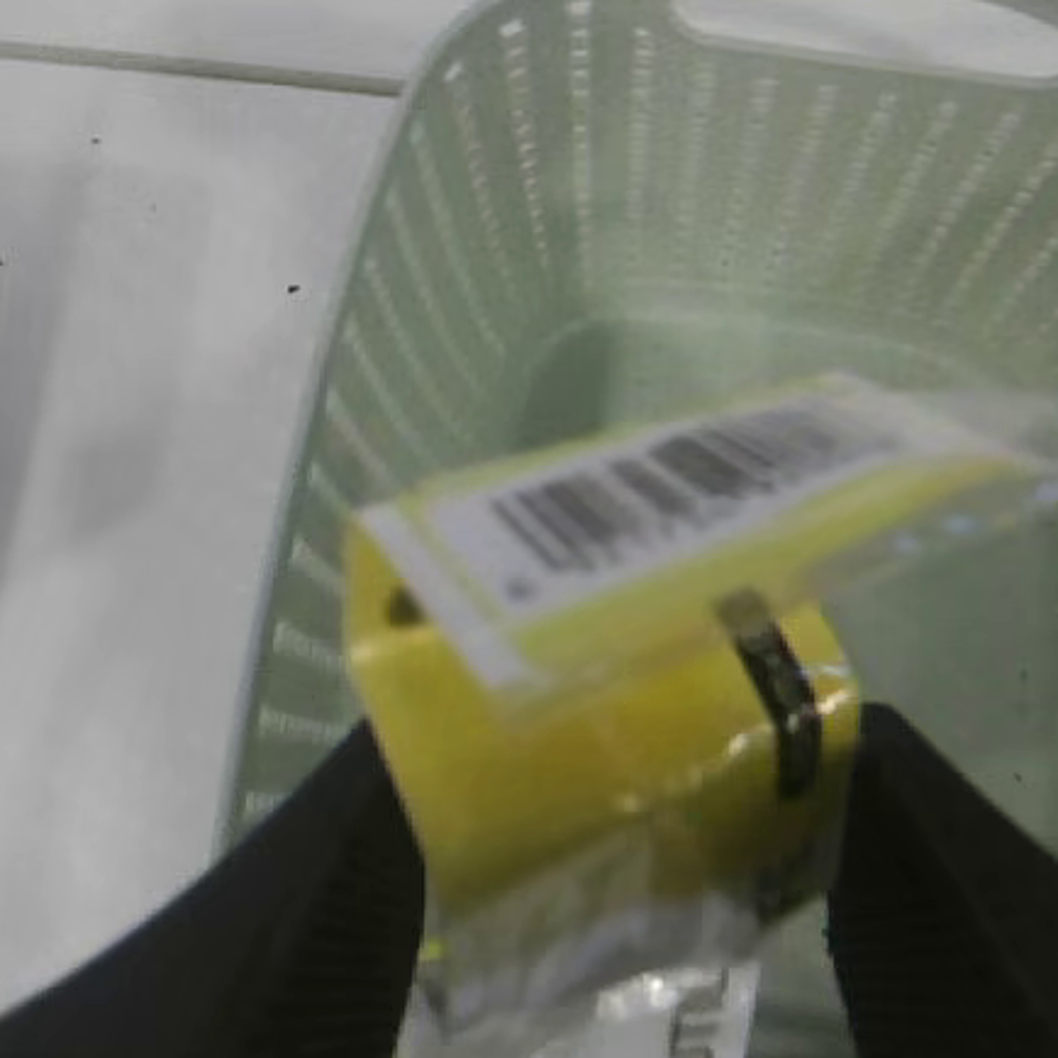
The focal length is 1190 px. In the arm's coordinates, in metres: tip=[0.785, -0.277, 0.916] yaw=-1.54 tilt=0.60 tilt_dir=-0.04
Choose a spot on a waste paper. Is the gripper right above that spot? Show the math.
Waste paper: pixel (603, 686)
Where the gripper would land: (617, 743)
Error right in the picture ≈ -0.003 m
Error up in the picture ≈ 0.006 m
Picture right, in the arm's axes = (cos(yaw), sin(yaw)) = (cos(-1.54), sin(-1.54)) = (0.031, -1.000)
Picture up, in the arm's axes = (-sin(yaw), cos(yaw)) = (1.000, 0.031)
Move = error right × picture right + error up × picture up = -0.003 × (0.031, -1.000) + 0.006 × (1.000, 0.031) = (0.006, 0.003) m
New position = tip + move = (0.785, -0.277) + (0.006, 0.003) = (0.791, -0.274) m
Length of the move = √(0.006² + 0.003²) = 0.007 m
Lined up (within 0.02 m)? 0.007 < 0.02, so yes
